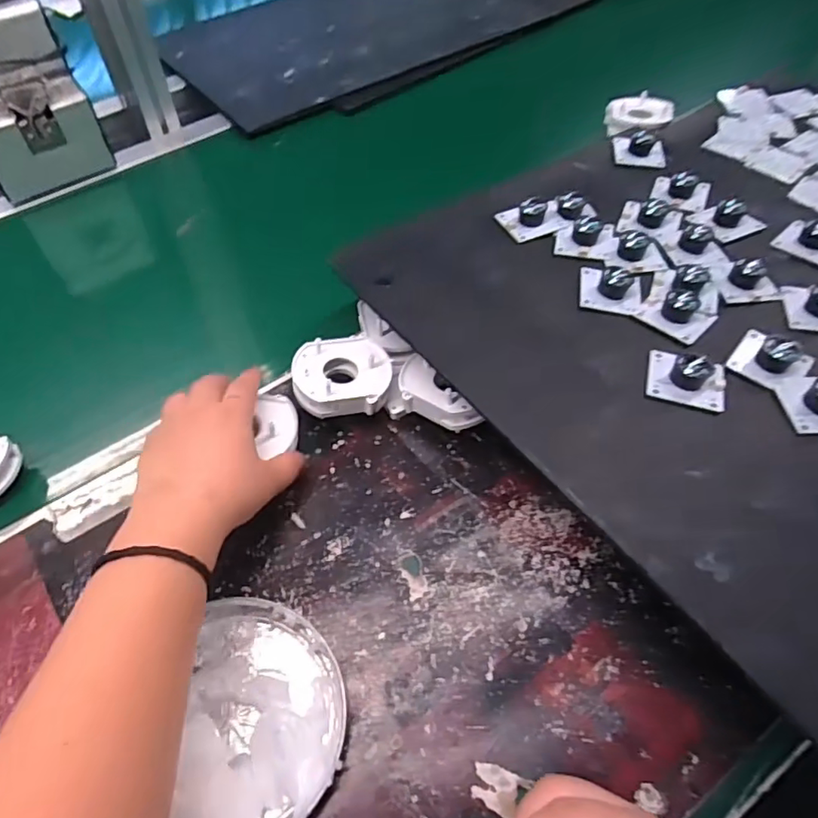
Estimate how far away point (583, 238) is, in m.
0.43
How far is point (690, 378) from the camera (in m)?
0.34
